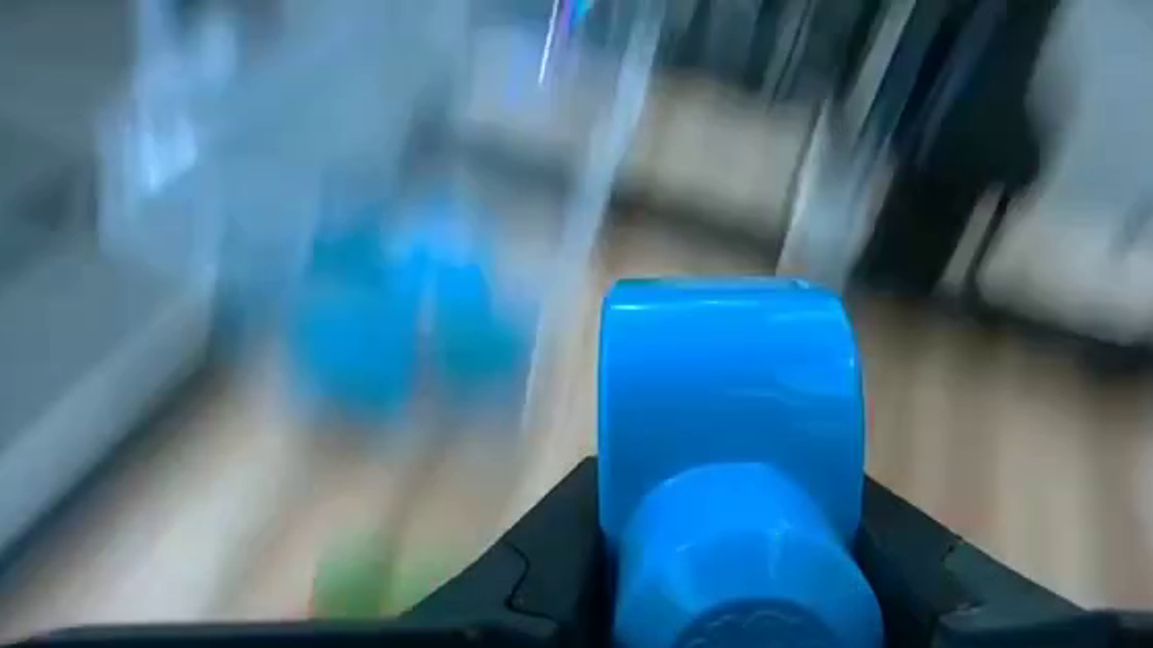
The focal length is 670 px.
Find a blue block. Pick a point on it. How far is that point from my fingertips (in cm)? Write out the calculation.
Where the fingertips would meet: at (709, 494), depth ≈ 11.0 cm
Blue block: at (731, 496), depth ≈ 7.2 cm
Forward = object depth − fingertip depth = 7.2 − 11.0 = -3.8 cm
Right of the fingertips ≈ -0.1 cm
Down from the fingertips ≈ -0.6 cm
Distance = √(forward² + right² + down²) = √((-3.8)² + (-0.1)² + (-0.6)²) = 3.8 cm
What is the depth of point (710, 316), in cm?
8.5
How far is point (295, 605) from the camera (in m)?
0.297
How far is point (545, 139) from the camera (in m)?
0.518
